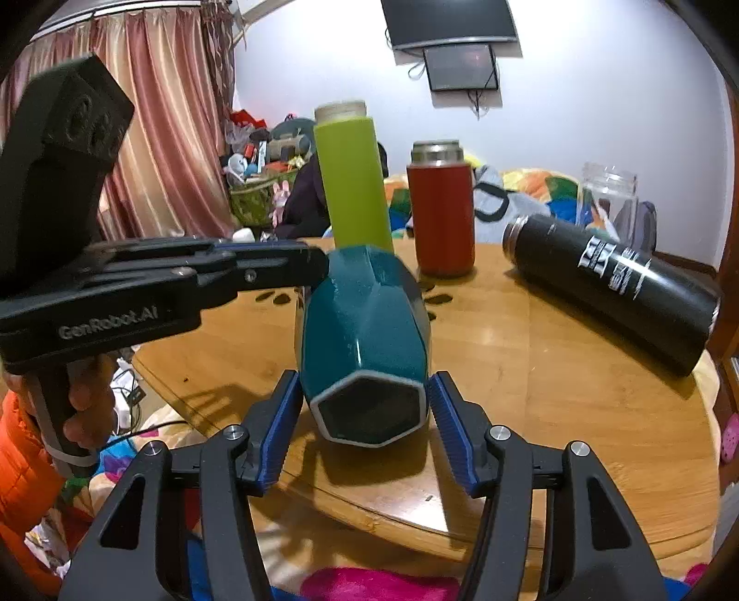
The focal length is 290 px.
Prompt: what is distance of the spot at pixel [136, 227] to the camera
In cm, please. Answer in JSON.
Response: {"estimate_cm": 130}

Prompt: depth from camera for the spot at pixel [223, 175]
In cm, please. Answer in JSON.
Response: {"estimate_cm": 178}

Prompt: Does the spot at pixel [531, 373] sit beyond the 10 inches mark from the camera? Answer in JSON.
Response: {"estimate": false}

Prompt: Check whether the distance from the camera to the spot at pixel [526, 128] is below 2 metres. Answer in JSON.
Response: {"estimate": true}

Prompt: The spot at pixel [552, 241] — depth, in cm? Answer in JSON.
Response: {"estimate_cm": 19}

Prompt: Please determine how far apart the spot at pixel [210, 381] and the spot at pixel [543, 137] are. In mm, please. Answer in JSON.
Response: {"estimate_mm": 1839}

